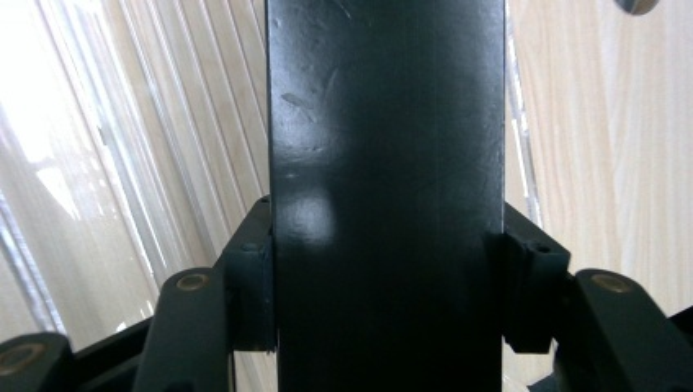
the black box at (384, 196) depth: 7.6 cm
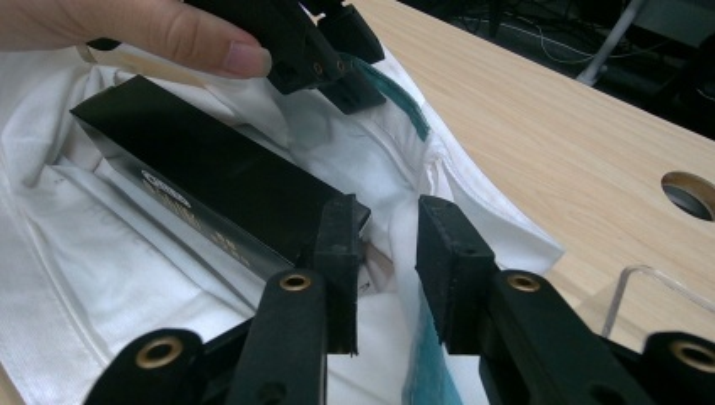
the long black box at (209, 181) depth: 19.2 cm
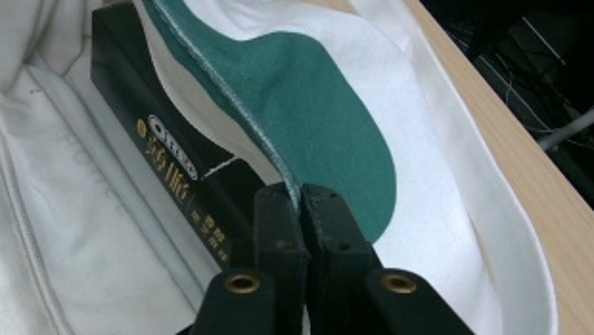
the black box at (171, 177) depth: 21.3 cm
